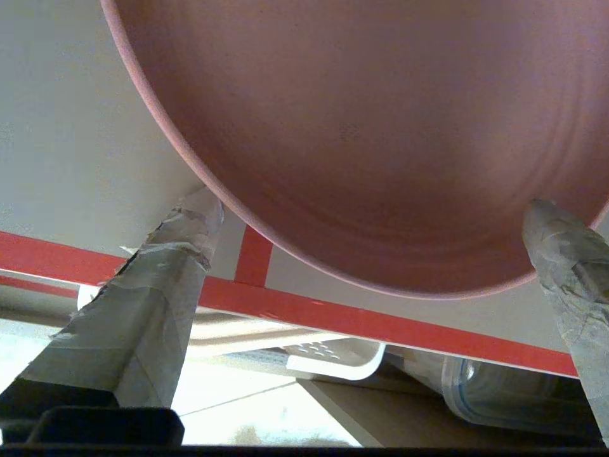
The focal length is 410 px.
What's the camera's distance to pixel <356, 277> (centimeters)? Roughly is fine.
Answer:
9 cm
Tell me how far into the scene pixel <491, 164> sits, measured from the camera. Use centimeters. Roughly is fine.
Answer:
13 cm
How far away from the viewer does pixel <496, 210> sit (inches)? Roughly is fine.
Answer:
5 in
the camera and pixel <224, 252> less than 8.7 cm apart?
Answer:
no
